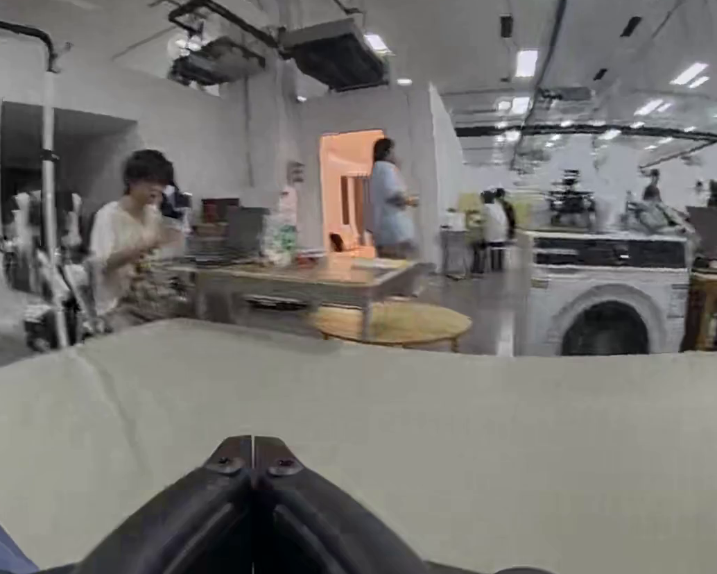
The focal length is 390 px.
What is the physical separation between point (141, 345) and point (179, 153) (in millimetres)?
4894

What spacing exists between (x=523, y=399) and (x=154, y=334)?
0.961 m

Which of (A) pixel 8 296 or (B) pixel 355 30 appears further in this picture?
(B) pixel 355 30

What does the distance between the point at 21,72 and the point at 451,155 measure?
691.2cm

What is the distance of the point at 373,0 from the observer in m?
5.953

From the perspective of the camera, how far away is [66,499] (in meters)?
0.330

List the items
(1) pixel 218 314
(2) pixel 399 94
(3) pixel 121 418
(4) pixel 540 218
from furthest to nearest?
(2) pixel 399 94, (4) pixel 540 218, (1) pixel 218 314, (3) pixel 121 418

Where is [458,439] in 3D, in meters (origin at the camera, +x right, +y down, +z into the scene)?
(0.162, 0.229, 0.574)

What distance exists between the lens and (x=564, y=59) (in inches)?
261.65

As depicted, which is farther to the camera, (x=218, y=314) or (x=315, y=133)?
(x=315, y=133)

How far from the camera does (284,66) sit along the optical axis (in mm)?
5866

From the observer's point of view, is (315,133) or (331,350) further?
(315,133)

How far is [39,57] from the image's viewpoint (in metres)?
2.747

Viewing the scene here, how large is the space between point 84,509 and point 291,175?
6.360m

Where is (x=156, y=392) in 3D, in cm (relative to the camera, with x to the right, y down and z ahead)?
(-37.2, 20.7, 65.9)

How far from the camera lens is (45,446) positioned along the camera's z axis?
1.360 ft

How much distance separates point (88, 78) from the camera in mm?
3449

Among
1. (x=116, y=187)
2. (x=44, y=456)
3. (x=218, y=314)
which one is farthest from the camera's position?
(x=116, y=187)

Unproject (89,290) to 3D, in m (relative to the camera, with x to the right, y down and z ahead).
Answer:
(-1.285, 0.029, 1.594)

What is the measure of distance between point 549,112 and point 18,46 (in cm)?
876.7

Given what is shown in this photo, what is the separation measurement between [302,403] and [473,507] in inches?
14.48

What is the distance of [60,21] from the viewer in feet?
12.091

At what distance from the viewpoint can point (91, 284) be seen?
159.9 cm
